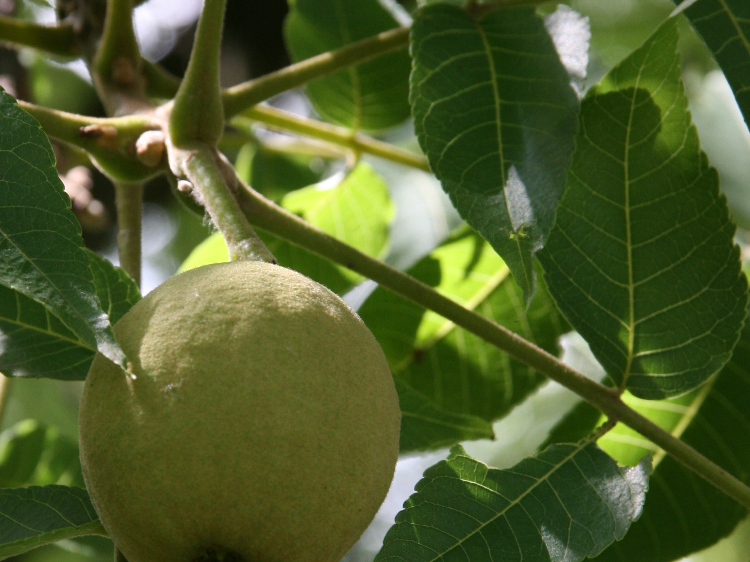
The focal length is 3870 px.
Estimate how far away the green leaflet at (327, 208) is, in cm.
71.6
